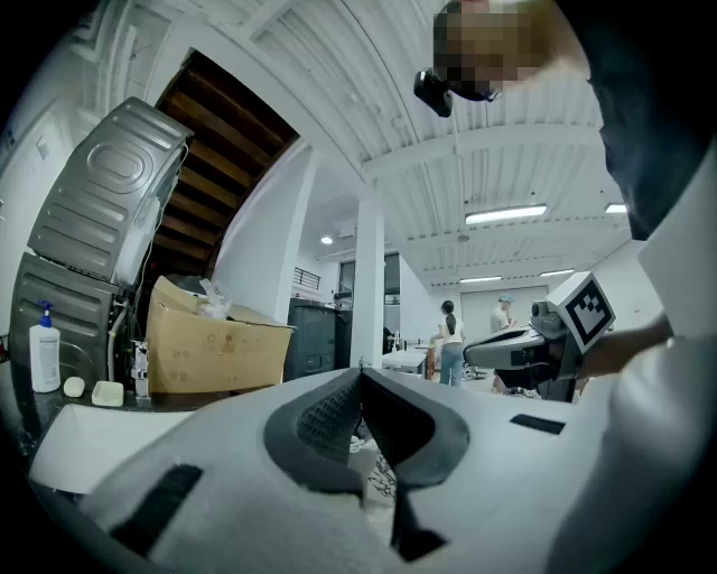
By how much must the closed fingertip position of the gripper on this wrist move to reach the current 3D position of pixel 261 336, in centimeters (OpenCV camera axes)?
(-38.6, 15.5, 49.2)

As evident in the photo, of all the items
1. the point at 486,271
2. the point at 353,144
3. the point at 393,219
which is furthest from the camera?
the point at 486,271

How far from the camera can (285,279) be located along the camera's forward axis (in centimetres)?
100.2

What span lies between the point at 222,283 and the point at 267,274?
41.45 inches

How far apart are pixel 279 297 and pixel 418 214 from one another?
2443mm

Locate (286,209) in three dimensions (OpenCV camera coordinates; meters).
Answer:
(-0.550, -0.587, 1.192)

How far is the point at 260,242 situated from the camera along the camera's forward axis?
1.279m

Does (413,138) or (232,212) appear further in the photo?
(232,212)

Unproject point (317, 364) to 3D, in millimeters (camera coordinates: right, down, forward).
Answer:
(-317, 647, 1263)

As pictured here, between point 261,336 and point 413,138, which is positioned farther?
point 413,138

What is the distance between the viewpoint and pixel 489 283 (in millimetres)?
4203

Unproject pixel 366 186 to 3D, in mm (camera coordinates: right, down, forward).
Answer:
(110, -1102, 1741)

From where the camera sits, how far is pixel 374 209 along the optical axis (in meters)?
1.884

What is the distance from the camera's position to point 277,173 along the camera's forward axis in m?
1.631

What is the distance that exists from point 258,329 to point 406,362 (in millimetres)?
1757

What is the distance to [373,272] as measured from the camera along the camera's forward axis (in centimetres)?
166.6

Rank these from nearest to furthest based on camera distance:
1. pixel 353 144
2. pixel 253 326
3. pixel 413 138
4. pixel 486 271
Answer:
pixel 253 326 < pixel 413 138 < pixel 353 144 < pixel 486 271

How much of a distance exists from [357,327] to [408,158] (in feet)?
5.847

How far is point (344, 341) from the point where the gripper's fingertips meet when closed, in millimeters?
1679

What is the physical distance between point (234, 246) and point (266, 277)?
1084mm

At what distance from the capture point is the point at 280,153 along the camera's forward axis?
4.282ft

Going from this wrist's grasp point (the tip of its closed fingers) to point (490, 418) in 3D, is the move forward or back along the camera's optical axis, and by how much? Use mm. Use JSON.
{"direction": "back", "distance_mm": 66}

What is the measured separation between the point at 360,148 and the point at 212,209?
5.813 feet

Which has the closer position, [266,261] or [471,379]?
[266,261]

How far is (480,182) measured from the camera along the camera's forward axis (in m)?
1.683

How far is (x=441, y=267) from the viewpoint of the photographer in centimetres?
429.7

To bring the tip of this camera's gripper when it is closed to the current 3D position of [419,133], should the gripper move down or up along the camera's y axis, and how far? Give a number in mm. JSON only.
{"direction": "up", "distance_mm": 1559}
